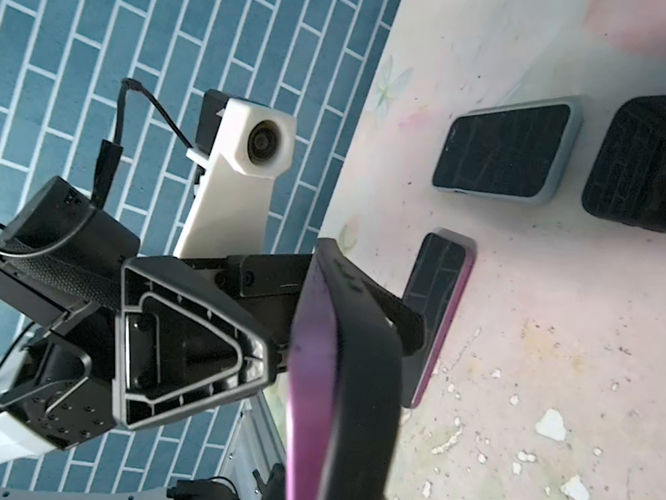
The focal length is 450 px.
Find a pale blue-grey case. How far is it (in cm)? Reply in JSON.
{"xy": [506, 157], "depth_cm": 37.1}
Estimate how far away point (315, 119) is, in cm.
74.3
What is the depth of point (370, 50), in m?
0.75
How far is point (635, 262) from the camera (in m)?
0.27
